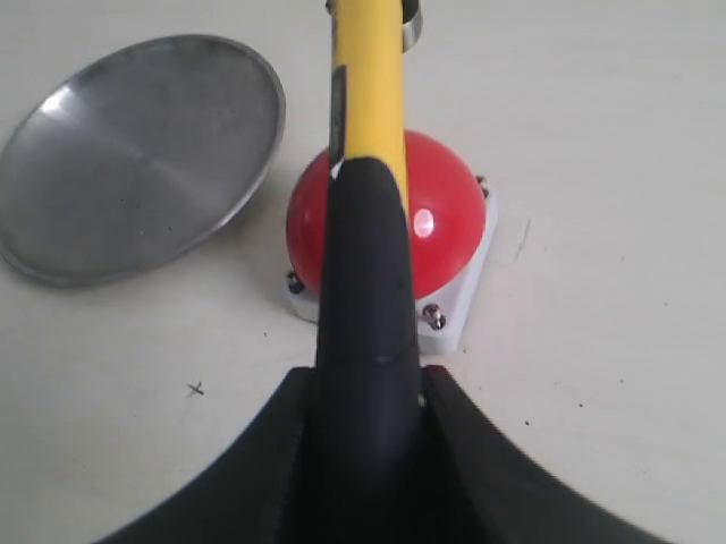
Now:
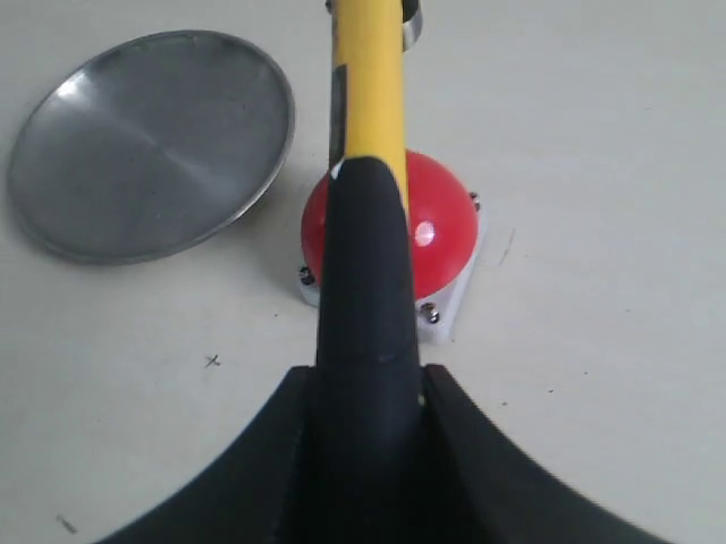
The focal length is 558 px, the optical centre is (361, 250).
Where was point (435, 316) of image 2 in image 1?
[439, 320]
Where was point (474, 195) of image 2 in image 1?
[482, 179]
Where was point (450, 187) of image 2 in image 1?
[450, 171]
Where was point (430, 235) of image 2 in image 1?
[430, 224]
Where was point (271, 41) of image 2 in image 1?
[262, 42]
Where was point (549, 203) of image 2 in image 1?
[572, 189]
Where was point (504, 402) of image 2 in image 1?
[526, 421]
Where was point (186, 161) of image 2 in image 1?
[172, 171]
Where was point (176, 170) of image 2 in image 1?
[161, 181]
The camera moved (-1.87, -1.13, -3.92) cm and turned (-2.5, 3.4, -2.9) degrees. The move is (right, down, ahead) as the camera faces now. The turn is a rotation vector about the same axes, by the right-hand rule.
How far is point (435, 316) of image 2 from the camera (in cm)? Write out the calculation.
Match in image 1: (439, 320)
Lens distortion: small
Without the rotation = (439, 320) rotated by (2.5, -3.4, 2.9) degrees = (402, 298)
Parallax in x = 402 − 435 = -33 px
Pixels from centre = 402 − 361 = 41 px
Depth = (focal length × move right − pixels from centre × move ahead) / parallax = (558 × (-1.87) − 41 × (-3.92)) / (-33) = (-1043.46 − (-160.72)) / (-33) = -882.74 / (-33) = 26.7 cm
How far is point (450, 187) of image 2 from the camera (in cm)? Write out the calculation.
Match in image 1: (450, 171)
Lens distortion: small
Without the rotation = (450, 171) rotated by (2.5, -3.4, 2.9) degrees = (421, 151)
Parallax in y = 151 − 187 = -36 px
Pixels from centre = 151 − 250 = -99 px
Depth = (focal length × move down − pixels from centre × move ahead) / parallax = (558 × (-1.13) − (-99) × (-3.92)) / (-36) = (-630.54 − 388.08) / (-36) = -1018.62 / (-36) = 28.3 cm
